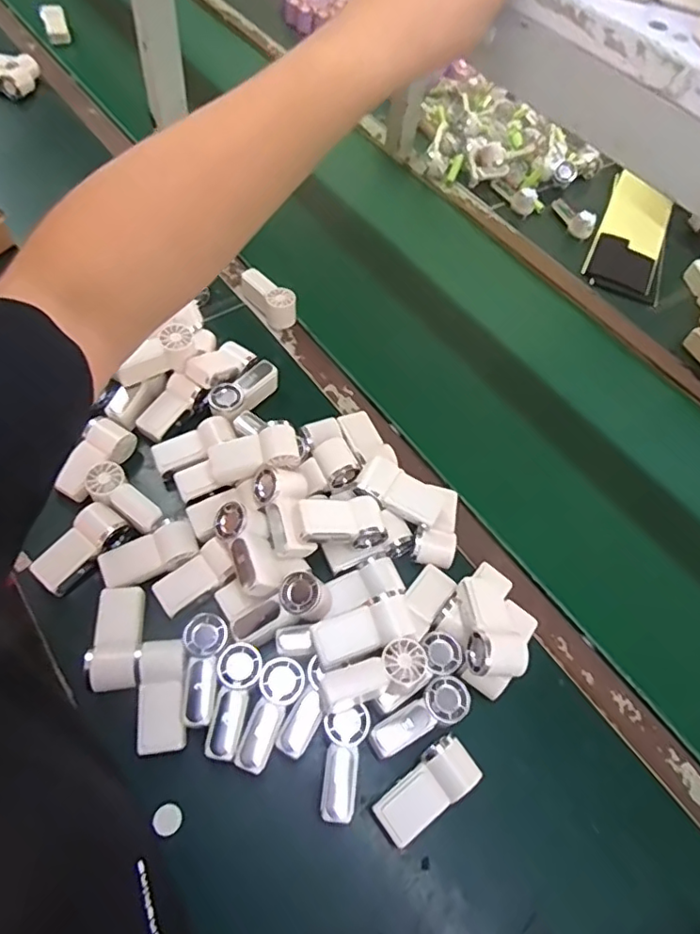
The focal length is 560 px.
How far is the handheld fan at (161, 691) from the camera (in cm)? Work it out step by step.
Opposite edges: (162, 640), (161, 754)
Real size ~ 10.2 cm
Size in the image = sqrt((162 - 161)**2 + (754 - 640)**2) = 114 px
Distance = focal length * real size / size in the image = 560 * 10.2 / 114 = 50.1 cm
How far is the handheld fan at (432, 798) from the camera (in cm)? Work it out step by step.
Opposite edges: (381, 827), (468, 753)
Real size ~ 10.0 cm
Size in the image = sqrt((468 - 381)**2 + (827 - 753)**2) = 114 px
Distance = focal length * real size / size in the image = 560 * 10.0 / 114 = 49.1 cm
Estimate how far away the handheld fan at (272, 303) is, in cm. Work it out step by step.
Opposite edges: (245, 270), (294, 325)
Real size ~ 10.1 cm
Size in the image = sqrt((294 - 245)**2 + (325 - 270)**2) = 74 px
Distance = focal length * real size / size in the image = 560 * 10.1 / 74 = 76.4 cm
